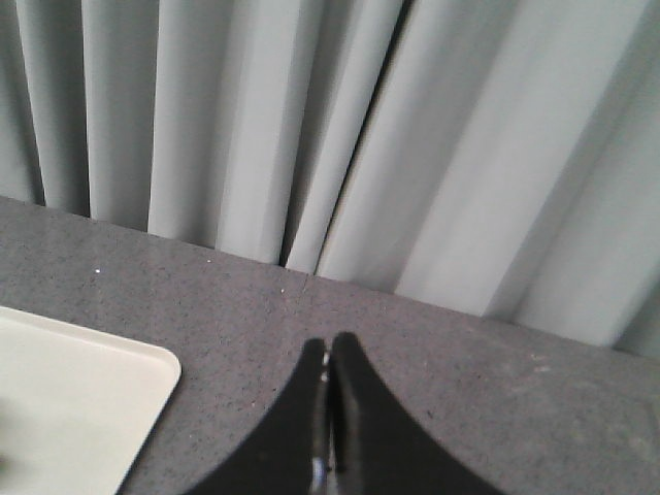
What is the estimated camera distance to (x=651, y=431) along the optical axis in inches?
22.45

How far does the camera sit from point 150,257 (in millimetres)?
655

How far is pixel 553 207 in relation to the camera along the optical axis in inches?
23.78

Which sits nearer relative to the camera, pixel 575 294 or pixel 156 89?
pixel 156 89

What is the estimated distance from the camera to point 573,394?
0.598 m

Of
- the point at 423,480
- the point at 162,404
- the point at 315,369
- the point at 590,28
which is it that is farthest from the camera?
the point at 590,28

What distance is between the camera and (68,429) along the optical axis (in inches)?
17.19

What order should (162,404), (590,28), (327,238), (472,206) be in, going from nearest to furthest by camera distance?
(162,404) → (590,28) → (472,206) → (327,238)

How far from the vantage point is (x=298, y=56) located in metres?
0.545

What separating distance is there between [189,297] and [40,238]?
21.2cm

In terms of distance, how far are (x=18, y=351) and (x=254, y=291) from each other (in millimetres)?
255

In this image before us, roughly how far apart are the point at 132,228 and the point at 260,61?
32.4 centimetres

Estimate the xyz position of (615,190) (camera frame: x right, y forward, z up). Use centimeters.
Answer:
(34.0, 60.4, 5.4)

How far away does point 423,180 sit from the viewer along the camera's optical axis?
2.089ft

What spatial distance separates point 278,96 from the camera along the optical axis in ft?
1.865

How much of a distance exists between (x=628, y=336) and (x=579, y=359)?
103mm

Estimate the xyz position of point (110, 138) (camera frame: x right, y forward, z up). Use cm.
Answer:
(-27.8, 65.8, 12.5)

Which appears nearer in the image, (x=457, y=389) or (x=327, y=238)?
(x=457, y=389)

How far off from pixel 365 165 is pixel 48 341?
38.3 centimetres

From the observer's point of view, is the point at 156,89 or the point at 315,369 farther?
the point at 156,89

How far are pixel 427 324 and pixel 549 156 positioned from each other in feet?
0.812

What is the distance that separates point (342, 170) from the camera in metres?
0.611

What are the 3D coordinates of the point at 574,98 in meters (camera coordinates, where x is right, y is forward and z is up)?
(0.259, 0.534, 0.143)
